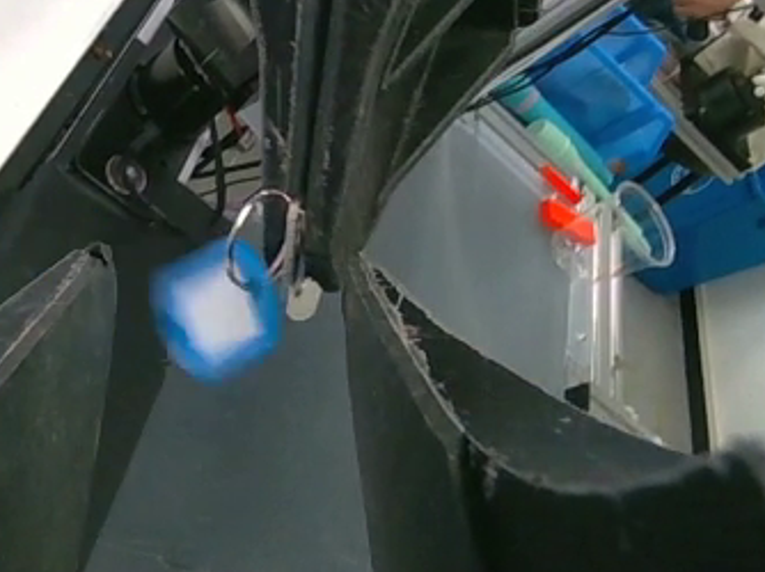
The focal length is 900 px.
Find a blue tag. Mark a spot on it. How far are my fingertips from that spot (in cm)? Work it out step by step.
Where the fingertips would meet: at (223, 271), depth ≈ 14.9 cm
Blue tag: at (216, 323), depth ≈ 16.2 cm
Forward = object depth − fingertip depth = 16.2 − 14.9 = 1.3 cm
Right of the fingertips ≈ -0.2 cm
Down from the fingertips ≈ 1.1 cm
Straight-line distance = √(forward² + right² + down²) = √(1.3² + (-0.2)² + 1.1²) = 1.7 cm
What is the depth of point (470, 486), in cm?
6.3
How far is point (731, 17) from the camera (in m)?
1.421
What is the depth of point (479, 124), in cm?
95.8
